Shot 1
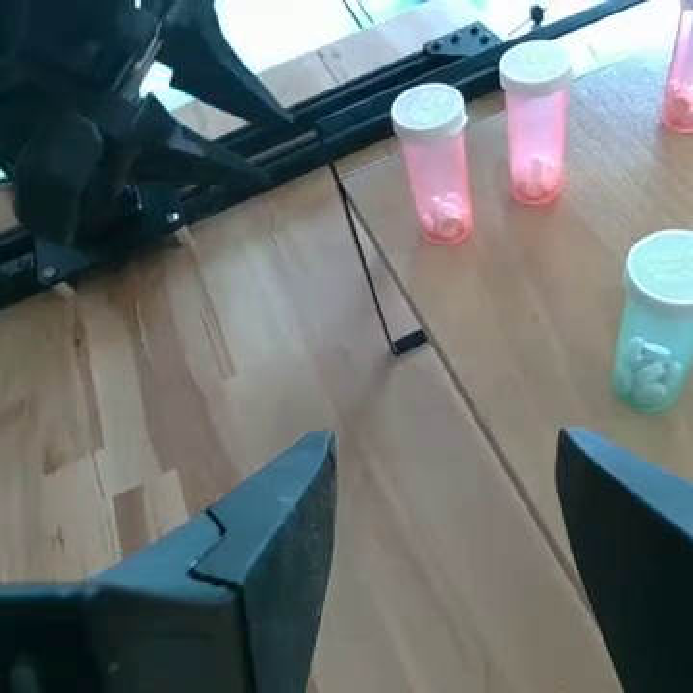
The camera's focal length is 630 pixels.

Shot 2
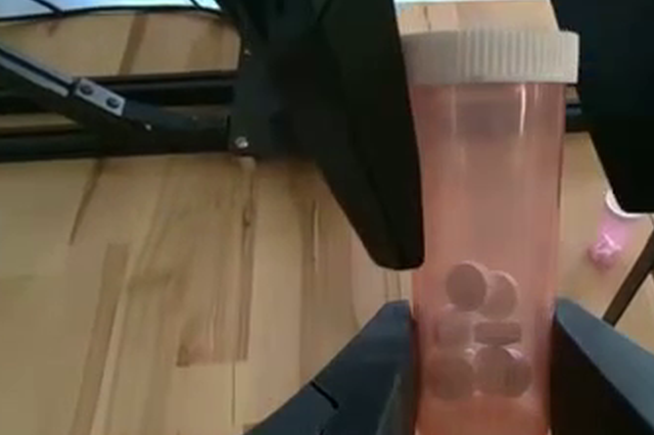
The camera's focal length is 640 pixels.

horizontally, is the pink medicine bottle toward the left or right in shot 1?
Right.
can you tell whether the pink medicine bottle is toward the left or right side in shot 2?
Right.
